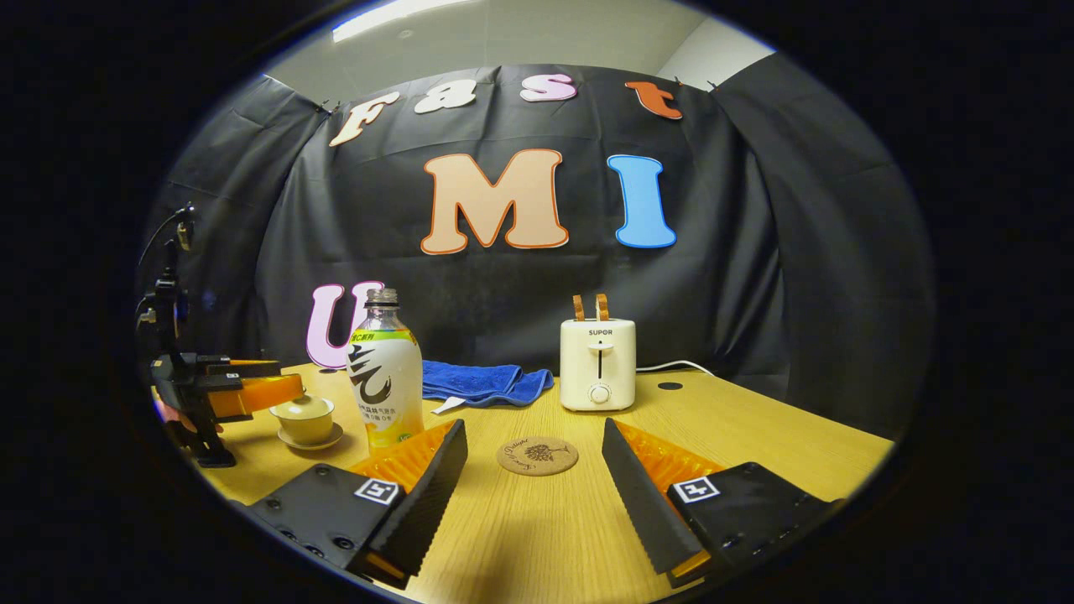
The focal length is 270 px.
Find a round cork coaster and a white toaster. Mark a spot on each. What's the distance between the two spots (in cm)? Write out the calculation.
Round cork coaster: pixel (534, 455), depth: about 27.3 cm
White toaster: pixel (598, 351), depth: about 39.9 cm
Gap in the image plane: about 15.6 cm
Depth gap = 39.9 - 27.3 = 12.6 cm
Total distance = sqrt(gap in the image plane^2 + depth gap^2) = sqrt(15.6^2 + 12.6^2) = 20.1 cm
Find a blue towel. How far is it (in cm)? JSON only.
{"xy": [497, 384], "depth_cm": 54.5}
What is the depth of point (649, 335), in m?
0.655
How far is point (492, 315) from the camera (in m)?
0.693
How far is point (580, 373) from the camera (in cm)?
41.2
